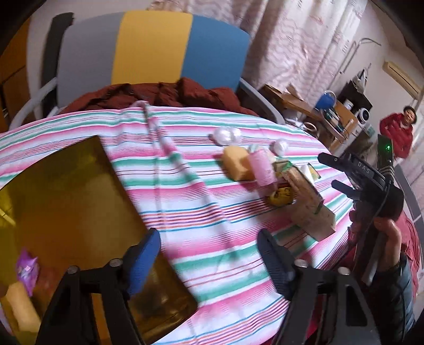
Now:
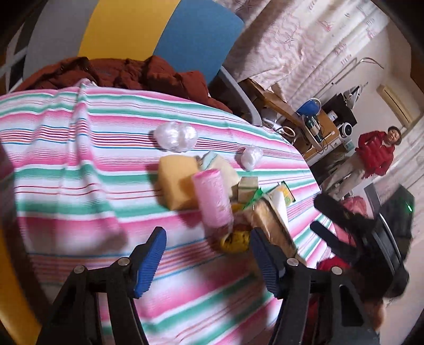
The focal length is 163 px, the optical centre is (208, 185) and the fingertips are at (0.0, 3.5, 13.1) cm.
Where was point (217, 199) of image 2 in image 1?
[265, 166]
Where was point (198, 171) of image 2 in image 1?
[249, 153]
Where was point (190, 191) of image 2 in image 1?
[247, 165]
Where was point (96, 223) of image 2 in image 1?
[190, 188]
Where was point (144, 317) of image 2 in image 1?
[228, 245]
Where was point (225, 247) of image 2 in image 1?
[274, 200]
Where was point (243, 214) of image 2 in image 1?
[282, 176]
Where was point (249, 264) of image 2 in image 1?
[292, 215]
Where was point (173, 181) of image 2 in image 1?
[235, 160]
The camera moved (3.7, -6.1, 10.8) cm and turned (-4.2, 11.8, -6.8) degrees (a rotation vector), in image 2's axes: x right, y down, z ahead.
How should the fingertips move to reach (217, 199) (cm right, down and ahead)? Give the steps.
In image 1: (265, 166)
Lens distortion: small
Without the rotation = (265, 166) rotated by (4.2, -11.8, 6.8) degrees = (232, 160)
Disparity in y = 160 − 199 = -39 px
Pixels from centre = 160 − 185 = -25 px
Depth = (focal length × move down − pixels from centre × move ahead) / disparity = (163 × (-6.1) − (-25) × 10.8) / (-39) = (-994.3 − (-270)) / (-39) = -724.3 / (-39) = 18.6 cm
Right of the camera = (x − centre x) × depth / focal length = (217 − 208) × 18.6 / 163 = 1.0 cm
Down from the camera = (y − centre y) × depth / focal length = (199 − 185) × 18.6 / 163 = 1.6 cm
Offset = (right, down, depth) − fingertips = (1.0, 1.6, 18.6) − (0.0, 3.5, 13.1) = (1.0, -1.9, 5.5) cm
Between the fingers? no
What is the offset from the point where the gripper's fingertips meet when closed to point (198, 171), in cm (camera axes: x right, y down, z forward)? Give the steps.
In image 1: (249, 153)
Lens distortion: small
Without the rotation = (249, 153) rotated by (4.2, -11.8, 6.8) degrees = (219, 145)
Disparity in y = 145 − 171 = -26 px
Pixels from centre = 145 − 185 = -40 px
Depth = (focal length × move down − pixels from centre × move ahead) / disparity = (163 × (-6.1) − (-40) × 10.8) / (-26) = (-994.3 − (-432)) / (-26) = -562.3 / (-26) = 21.6 cm
Right of the camera = (x − centre x) × depth / focal length = (198 − 208) × 21.6 / 163 = -1.3 cm
Down from the camera = (y − centre y) × depth / focal length = (171 − 185) × 21.6 / 163 = -1.9 cm
Offset = (right, down, depth) − fingertips = (-1.3, -1.9, 21.6) − (0.0, 3.5, 13.1) = (-1.3, -5.4, 8.5) cm
Between the fingers? no
